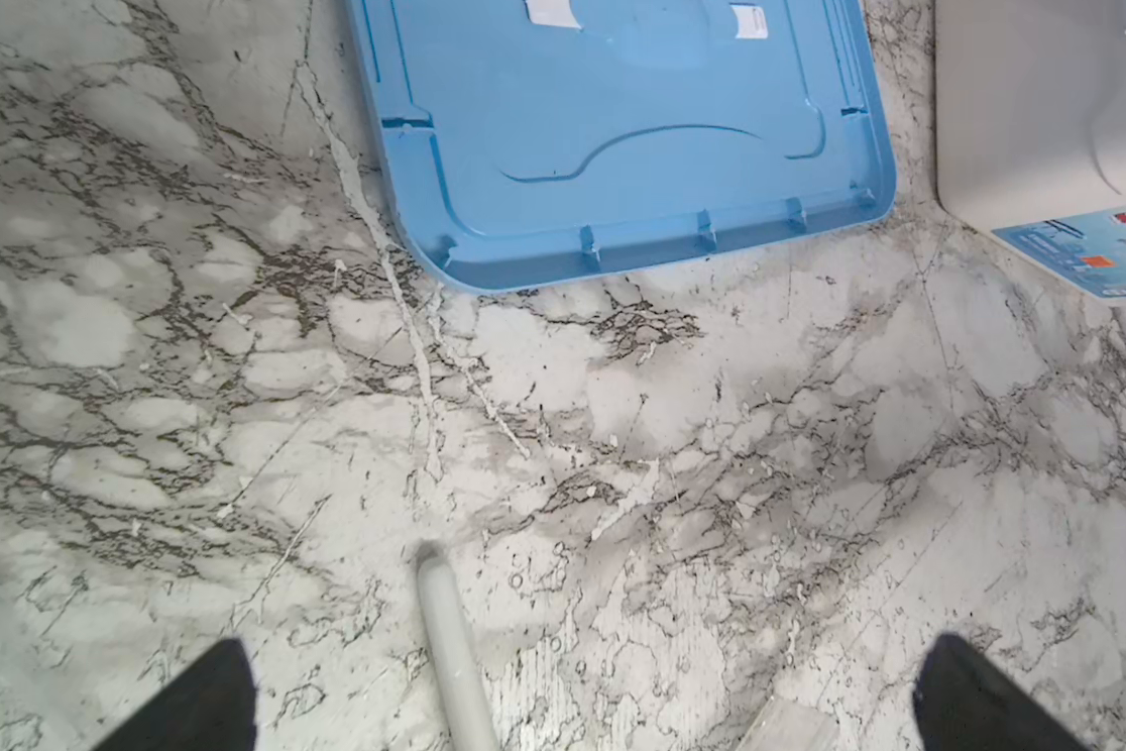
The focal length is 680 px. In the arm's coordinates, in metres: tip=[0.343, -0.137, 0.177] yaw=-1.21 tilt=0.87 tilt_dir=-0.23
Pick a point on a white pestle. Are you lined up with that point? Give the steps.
White pestle: pixel (471, 718)
Where the gripper would land, going straight down: (304, 550)
Offset right in the image ≈ 0.059 m
Offset up in the image ≈ -0.056 m
Image right, in the arm's axes = (cos(yaw), sin(yaw)) = (cos(-1.21), sin(-1.21)) = (0.353, -0.936)
Image up, in the arm's axes = (-sin(yaw), cos(yaw)) = (0.936, 0.353)
Move = offset right * image right + offset up * image up = 0.059 * (0.353, -0.936) + (-0.056) * (0.936, 0.353) = (-0.032, -0.075) m
Target = tip + move = (0.343, -0.137) + (-0.032, -0.075) = (0.311, -0.212) m
Length of the move = sqrt((-0.032)^2 + (-0.075)^2) = 0.082 m
Lined up (within 0.02 m)? 0.082 >= 0.02, so no
